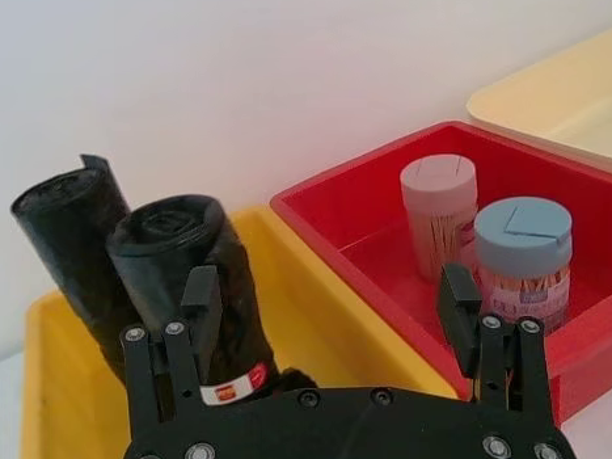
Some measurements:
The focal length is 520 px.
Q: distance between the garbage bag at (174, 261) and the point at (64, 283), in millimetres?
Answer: 119 millimetres.
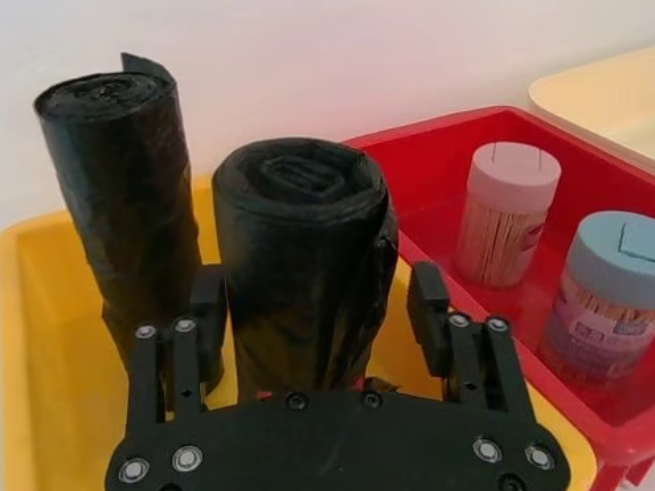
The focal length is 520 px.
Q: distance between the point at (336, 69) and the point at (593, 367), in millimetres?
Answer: 287 millimetres.
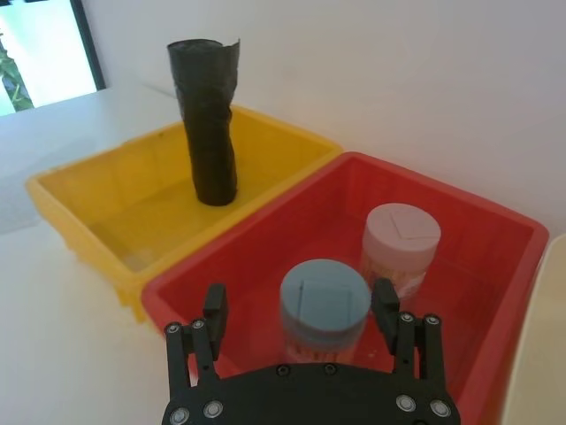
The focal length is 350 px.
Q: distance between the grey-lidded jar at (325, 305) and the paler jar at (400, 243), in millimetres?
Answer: 73 millimetres.
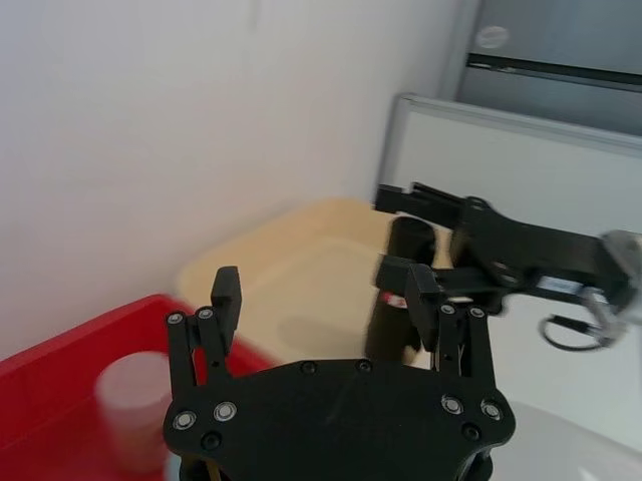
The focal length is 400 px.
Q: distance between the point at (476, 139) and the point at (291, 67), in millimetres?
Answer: 385 millimetres.
